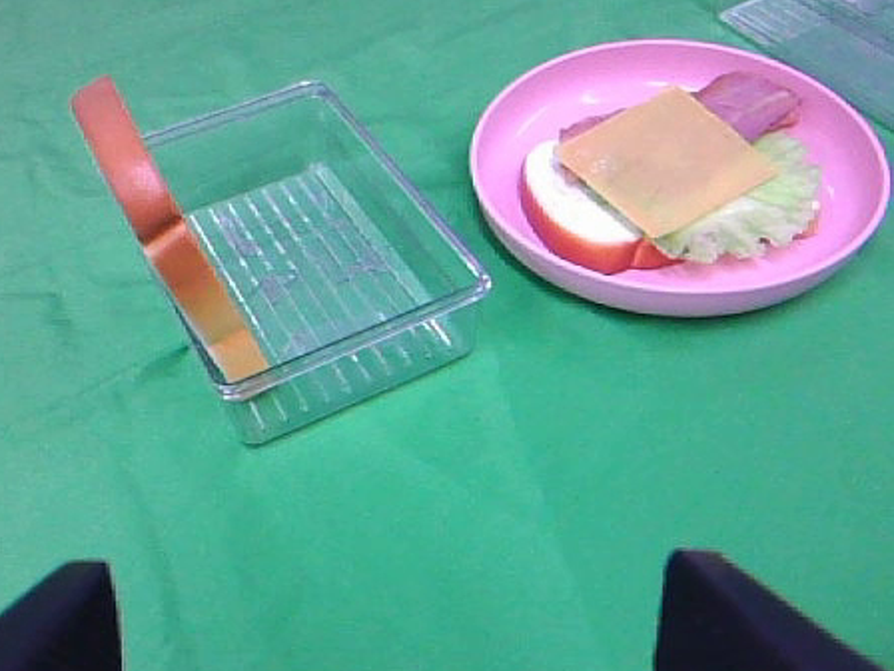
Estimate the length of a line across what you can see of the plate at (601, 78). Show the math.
Actual size ≈ 20.6 cm
Edge pixels: (473, 178), (889, 178)
Apparent size = 889 − 473 = 416 px
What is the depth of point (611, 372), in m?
0.462
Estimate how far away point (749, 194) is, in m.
0.497
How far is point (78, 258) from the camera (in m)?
0.538
